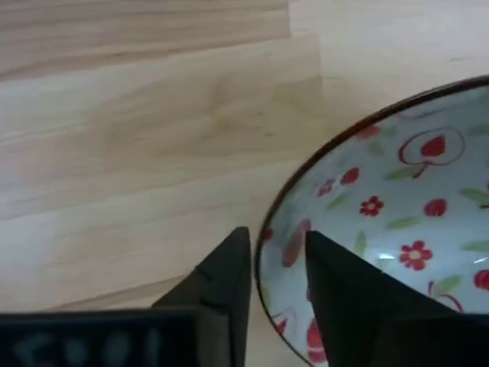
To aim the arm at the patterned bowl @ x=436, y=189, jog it 5.2 cm to the right and 1.7 cm up.
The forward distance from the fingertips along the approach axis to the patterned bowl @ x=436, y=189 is 0.8 cm.
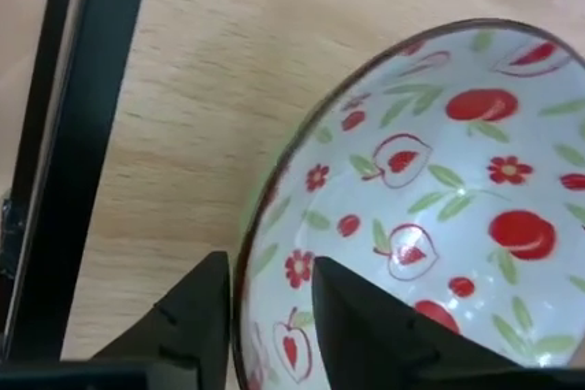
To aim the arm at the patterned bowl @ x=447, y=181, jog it 6.2 cm to the right and 0.9 cm up.
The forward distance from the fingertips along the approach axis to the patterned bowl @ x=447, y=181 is 4.8 cm.
